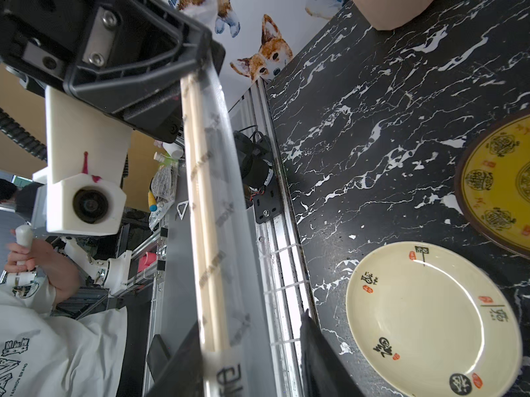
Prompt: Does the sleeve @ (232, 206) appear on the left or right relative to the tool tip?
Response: Left.

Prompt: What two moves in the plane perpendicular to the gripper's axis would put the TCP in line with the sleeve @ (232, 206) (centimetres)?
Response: Left: 1.3 centimetres and up: 4.9 centimetres.

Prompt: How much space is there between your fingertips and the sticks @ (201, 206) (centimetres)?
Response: 5.6 centimetres.

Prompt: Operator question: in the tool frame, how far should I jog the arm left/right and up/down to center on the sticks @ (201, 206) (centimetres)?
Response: Left: 2.4 centimetres and up: 5.0 centimetres.

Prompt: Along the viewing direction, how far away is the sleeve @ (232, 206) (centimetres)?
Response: 8.4 centimetres.

